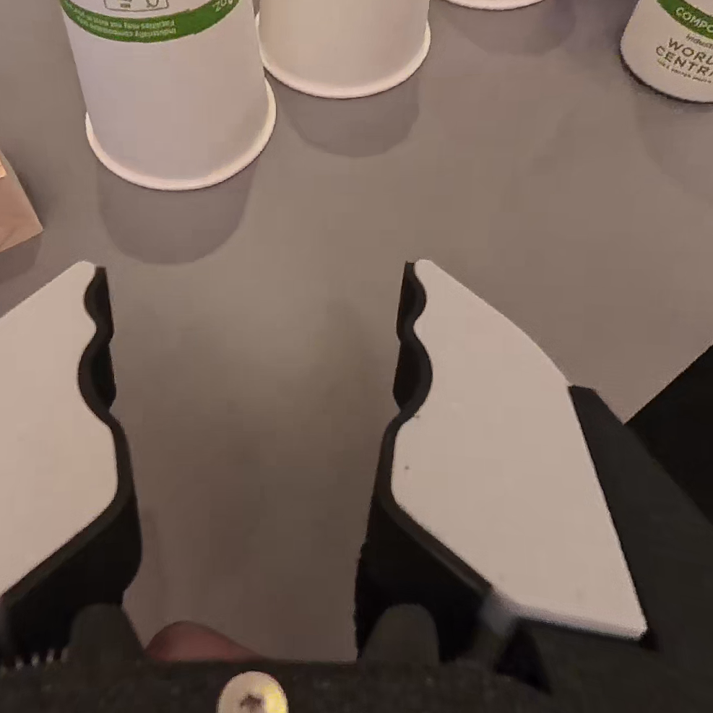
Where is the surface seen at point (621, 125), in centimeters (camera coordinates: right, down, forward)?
(11.7, -10.8, 28.2)

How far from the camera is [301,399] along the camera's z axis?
216 millimetres

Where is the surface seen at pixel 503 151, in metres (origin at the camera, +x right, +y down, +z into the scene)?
(0.062, -0.094, 0.269)

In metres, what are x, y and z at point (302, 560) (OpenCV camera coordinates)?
(-0.020, 0.066, 0.197)

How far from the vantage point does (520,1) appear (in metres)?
0.303

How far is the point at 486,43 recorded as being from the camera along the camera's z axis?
295 mm

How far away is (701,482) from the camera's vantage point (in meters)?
0.392

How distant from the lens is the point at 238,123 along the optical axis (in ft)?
0.763

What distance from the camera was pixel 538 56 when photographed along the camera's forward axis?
0.966 feet

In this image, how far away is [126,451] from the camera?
0.250ft

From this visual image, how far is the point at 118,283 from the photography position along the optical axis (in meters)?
0.223

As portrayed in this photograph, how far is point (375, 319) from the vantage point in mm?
231

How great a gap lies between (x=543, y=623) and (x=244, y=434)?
15.4cm
